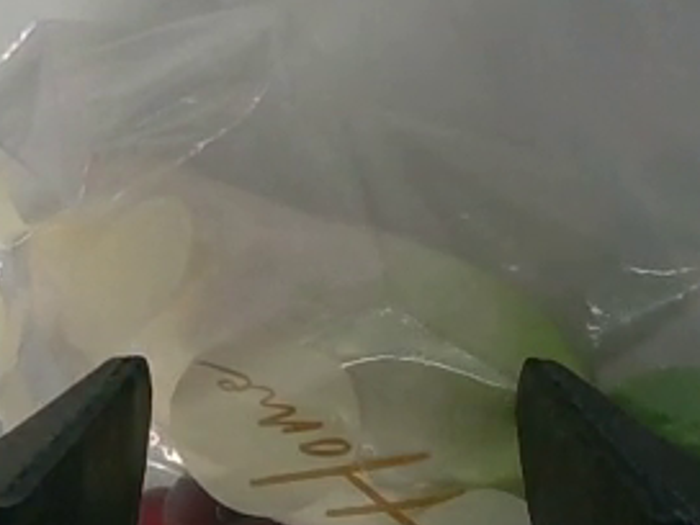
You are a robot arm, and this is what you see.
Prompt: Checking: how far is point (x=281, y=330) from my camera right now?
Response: 15.8 cm

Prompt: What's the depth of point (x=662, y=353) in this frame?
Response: 17.8 cm

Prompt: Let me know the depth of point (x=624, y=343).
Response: 18.0 cm

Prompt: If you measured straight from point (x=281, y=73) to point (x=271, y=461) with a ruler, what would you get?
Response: 7.5 cm

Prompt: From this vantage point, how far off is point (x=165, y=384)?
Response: 16.1 cm

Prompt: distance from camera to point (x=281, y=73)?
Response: 19.0 cm

